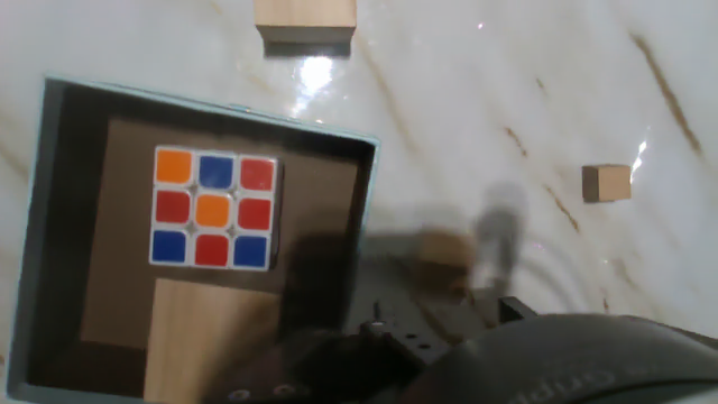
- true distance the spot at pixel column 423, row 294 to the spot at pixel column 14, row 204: 24.3 cm.
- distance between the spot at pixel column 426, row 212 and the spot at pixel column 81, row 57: 21.4 cm.
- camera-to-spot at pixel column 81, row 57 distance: 28.0 cm.
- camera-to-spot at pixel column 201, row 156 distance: 23.5 cm.
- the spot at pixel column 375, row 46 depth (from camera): 29.5 cm.
